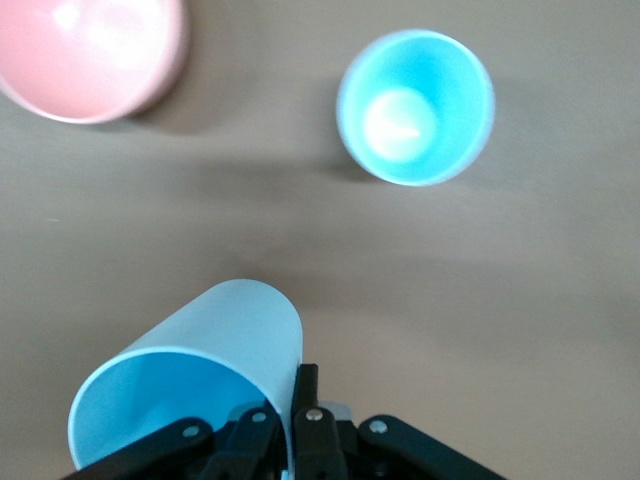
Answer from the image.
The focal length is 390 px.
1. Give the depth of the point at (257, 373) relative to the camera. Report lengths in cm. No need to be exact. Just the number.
12
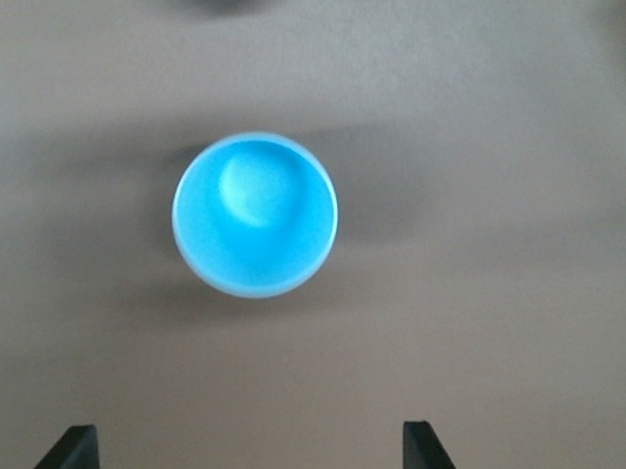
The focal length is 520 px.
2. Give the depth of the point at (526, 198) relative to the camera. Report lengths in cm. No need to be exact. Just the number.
33
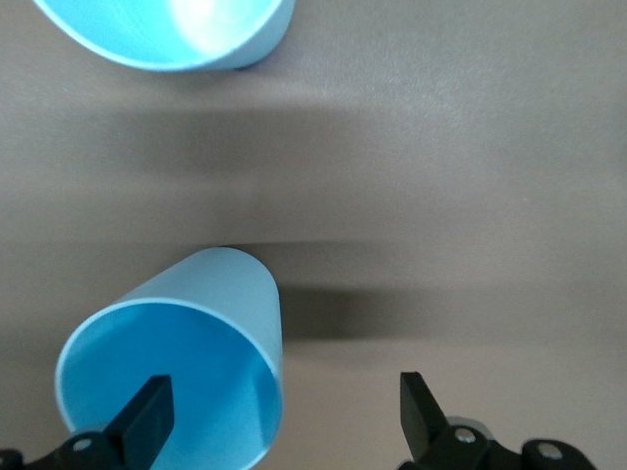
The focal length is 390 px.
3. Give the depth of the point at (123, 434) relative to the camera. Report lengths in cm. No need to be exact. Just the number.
11
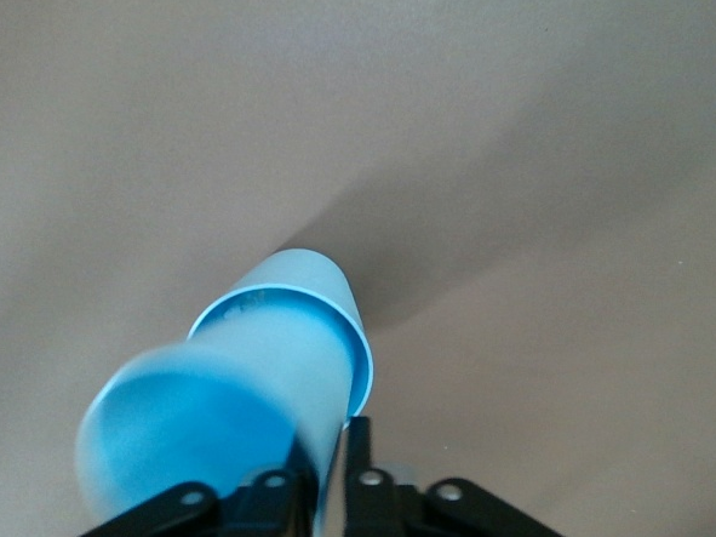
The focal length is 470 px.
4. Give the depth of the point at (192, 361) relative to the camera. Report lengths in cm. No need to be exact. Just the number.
16
